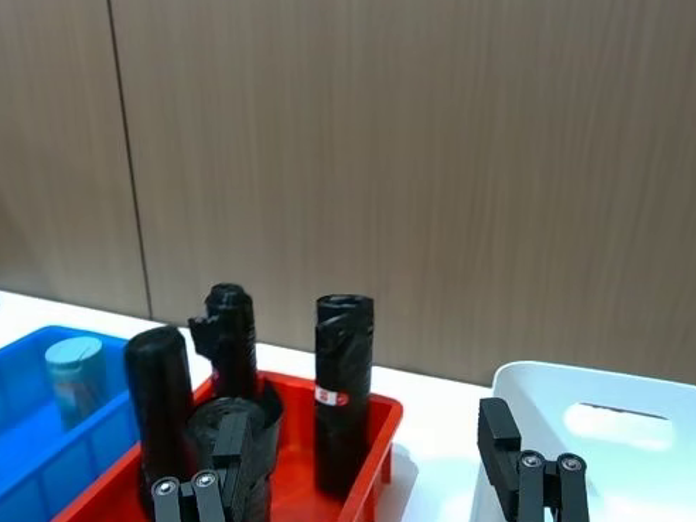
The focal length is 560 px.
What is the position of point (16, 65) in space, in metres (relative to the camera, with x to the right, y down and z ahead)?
(-0.420, -0.248, 0.697)

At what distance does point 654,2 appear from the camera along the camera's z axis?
445mm

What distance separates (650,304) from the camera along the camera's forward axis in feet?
1.728

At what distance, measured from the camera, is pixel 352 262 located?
62.6cm

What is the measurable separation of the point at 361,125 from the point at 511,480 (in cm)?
47.5

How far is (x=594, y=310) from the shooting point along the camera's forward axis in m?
0.548

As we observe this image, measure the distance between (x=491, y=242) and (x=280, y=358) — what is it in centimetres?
28.8

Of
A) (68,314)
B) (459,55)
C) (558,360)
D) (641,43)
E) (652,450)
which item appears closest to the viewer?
(652,450)

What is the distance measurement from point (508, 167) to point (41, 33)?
1.888ft

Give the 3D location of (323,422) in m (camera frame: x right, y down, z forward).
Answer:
(-0.019, 0.126, 0.439)

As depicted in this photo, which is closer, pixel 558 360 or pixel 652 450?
pixel 652 450

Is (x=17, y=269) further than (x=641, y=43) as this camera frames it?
Yes

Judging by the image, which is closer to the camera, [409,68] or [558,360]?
[409,68]

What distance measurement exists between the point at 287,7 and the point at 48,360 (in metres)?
0.408

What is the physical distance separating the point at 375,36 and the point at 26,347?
469 millimetres

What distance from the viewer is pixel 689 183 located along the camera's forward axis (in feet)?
1.575

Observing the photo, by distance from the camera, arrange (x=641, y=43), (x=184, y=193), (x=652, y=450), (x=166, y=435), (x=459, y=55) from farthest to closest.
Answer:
(x=184, y=193), (x=459, y=55), (x=641, y=43), (x=652, y=450), (x=166, y=435)

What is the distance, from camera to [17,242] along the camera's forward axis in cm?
80.6

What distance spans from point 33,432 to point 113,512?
0.684 feet

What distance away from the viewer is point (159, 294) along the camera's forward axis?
0.747 metres

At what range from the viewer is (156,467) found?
15.30 inches

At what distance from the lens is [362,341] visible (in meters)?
0.427

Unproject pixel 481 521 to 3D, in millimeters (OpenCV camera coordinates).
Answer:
(79, 154, 331)
